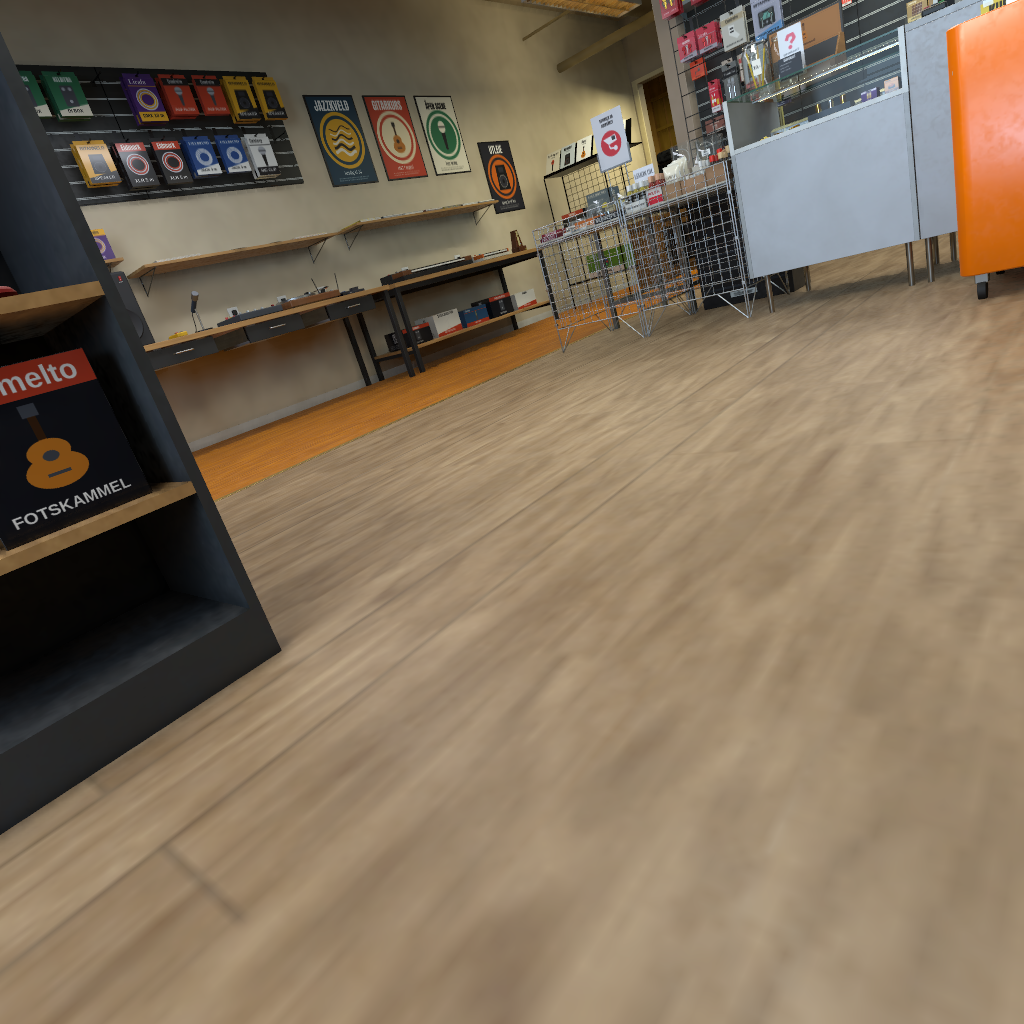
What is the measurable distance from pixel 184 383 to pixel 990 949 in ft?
17.613

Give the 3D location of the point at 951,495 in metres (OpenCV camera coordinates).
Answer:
(0.687, -0.026, 1.031)

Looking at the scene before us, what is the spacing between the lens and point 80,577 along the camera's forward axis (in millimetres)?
1270

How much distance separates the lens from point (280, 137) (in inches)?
212.47

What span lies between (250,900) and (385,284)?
570.4 cm

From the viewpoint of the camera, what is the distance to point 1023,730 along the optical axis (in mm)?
591

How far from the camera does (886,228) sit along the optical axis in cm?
284.5

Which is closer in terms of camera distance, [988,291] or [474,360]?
[988,291]

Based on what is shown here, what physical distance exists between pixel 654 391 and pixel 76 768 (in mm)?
1974

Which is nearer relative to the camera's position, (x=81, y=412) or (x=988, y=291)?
(x=81, y=412)

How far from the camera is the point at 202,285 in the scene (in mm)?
4970

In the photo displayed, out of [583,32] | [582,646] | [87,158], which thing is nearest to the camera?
[582,646]

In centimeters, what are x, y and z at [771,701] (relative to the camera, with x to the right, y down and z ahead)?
(28.1, 20.6, 71.5)

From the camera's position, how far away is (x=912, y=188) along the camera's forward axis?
8.958ft

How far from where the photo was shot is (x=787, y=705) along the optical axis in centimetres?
70.3

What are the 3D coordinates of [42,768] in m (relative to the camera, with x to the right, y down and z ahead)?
(-0.660, 0.361, 0.927)

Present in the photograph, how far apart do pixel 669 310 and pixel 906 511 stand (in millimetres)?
4068

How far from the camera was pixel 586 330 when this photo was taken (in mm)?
5133

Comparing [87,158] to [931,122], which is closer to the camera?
[931,122]

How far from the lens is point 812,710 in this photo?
2.250 ft

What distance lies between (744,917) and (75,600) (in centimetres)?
127.5

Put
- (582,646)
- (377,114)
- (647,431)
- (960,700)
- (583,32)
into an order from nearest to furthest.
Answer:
1. (960,700)
2. (582,646)
3. (647,431)
4. (377,114)
5. (583,32)

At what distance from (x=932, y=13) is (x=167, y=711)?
11.044 feet
